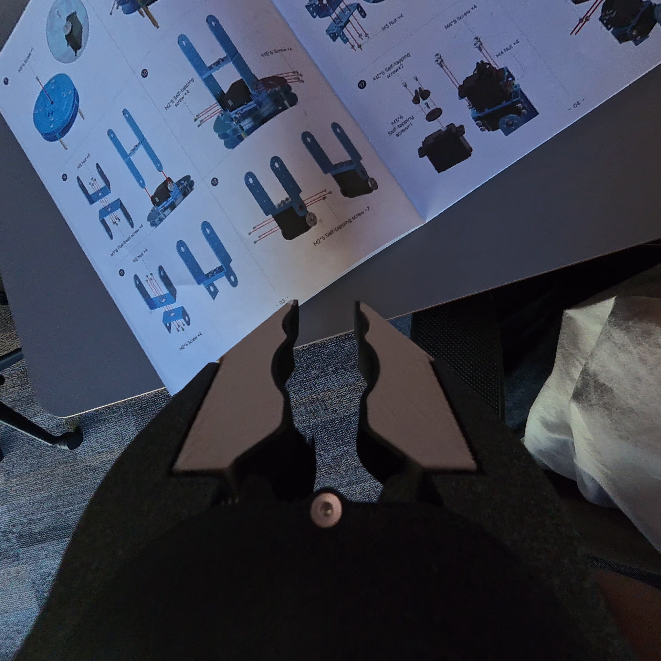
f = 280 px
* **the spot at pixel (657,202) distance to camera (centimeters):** 16
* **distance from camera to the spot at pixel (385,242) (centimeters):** 17
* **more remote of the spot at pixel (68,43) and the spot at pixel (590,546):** spot at pixel (590,546)
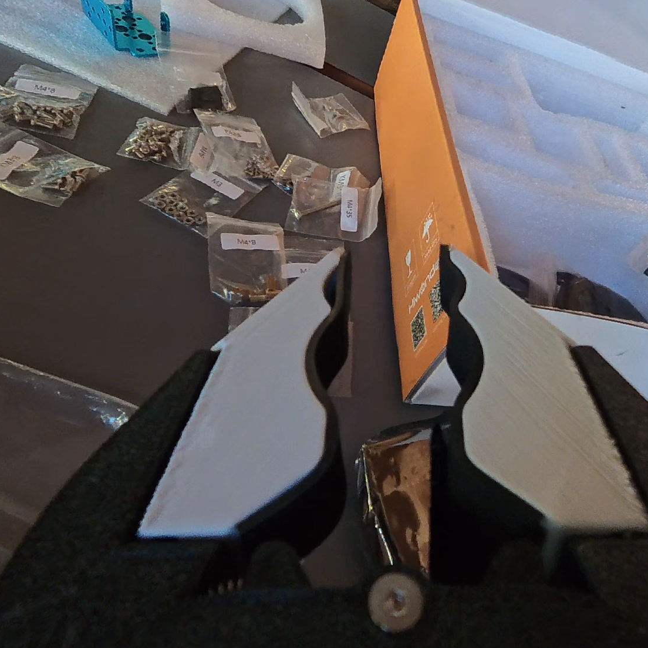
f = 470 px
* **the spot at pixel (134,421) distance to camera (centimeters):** 9
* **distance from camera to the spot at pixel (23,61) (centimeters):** 31
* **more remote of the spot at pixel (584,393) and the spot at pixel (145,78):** spot at pixel (145,78)
